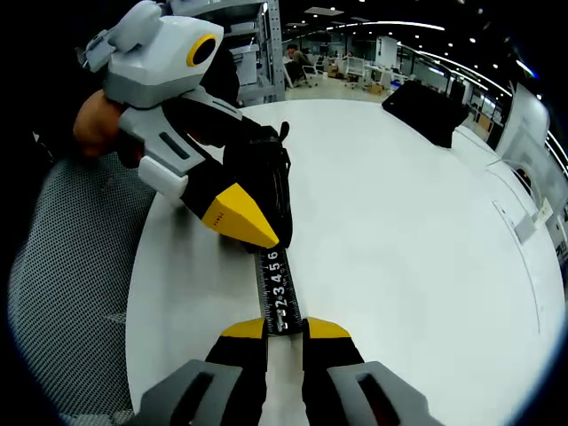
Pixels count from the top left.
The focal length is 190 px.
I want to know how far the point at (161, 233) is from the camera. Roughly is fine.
Approx. 190 mm
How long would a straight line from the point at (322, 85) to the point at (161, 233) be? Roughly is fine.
Approx. 4431 mm
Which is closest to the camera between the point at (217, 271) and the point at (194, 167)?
The point at (194, 167)
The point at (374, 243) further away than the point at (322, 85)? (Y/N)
N
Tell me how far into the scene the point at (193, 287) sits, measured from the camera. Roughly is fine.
Approx. 149 mm
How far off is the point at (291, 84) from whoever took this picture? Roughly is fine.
Approx. 3184 mm
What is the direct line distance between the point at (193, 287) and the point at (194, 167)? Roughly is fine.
Approx. 107 mm
